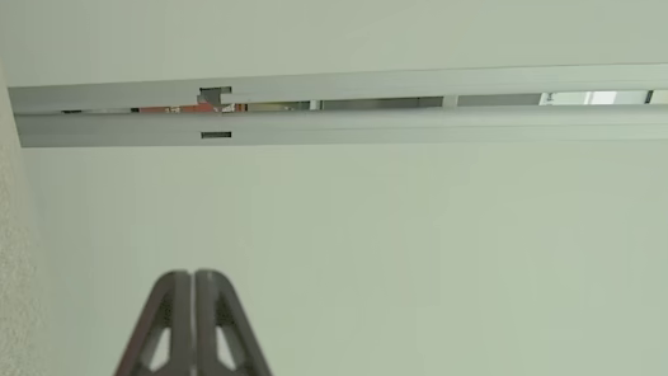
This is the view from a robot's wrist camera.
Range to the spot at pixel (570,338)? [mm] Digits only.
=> 917
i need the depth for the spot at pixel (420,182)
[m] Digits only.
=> 0.768
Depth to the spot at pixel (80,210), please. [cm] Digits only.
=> 71.4
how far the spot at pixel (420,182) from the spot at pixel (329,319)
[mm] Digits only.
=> 222
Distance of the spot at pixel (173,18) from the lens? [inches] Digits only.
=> 24.9
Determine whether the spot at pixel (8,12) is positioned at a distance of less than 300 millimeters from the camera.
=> No
